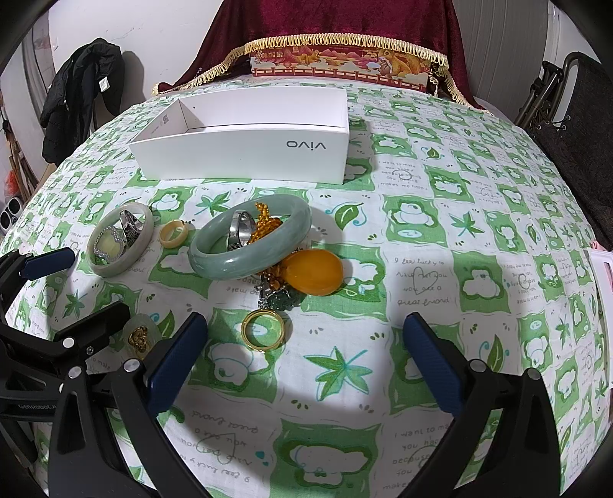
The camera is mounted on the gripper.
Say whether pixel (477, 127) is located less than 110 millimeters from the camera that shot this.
No.

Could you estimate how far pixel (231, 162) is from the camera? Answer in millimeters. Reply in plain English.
Along the camera's viewing axis, pixel (231, 162) is 164 millimeters out.

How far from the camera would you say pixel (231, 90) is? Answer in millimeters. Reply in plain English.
The estimated depth of pixel (231, 90) from the camera is 192 millimeters.

